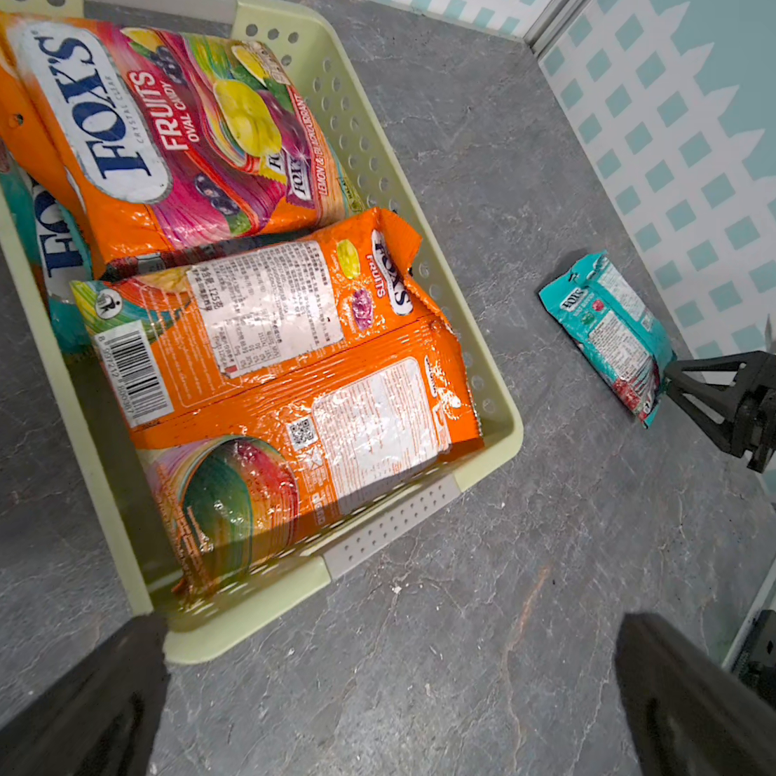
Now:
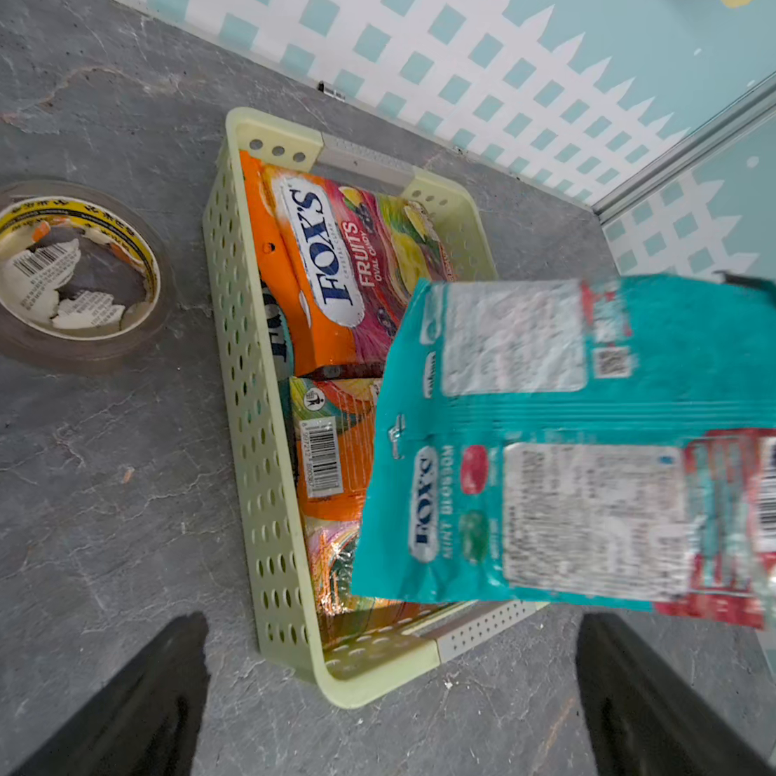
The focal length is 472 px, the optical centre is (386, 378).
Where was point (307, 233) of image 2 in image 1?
[68, 91]
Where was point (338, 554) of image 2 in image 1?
[188, 486]
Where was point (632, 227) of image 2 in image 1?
[572, 51]
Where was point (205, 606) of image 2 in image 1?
[63, 577]
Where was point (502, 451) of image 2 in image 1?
moved
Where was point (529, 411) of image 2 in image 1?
moved
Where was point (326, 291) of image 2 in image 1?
[105, 163]
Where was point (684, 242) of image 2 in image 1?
[630, 51]
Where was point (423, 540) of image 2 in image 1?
moved
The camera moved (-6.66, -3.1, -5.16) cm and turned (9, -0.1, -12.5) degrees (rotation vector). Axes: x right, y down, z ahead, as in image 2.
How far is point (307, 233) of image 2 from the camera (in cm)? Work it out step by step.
Same point in image 1: (68, 91)
Lens distortion: small, but non-square pixels can throw off triangulation
Depth ≈ 27.2 cm
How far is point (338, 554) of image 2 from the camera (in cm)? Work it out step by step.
Same point in image 1: (188, 486)
Lens distortion: small, but non-square pixels can throw off triangulation
Depth ≈ 23.6 cm
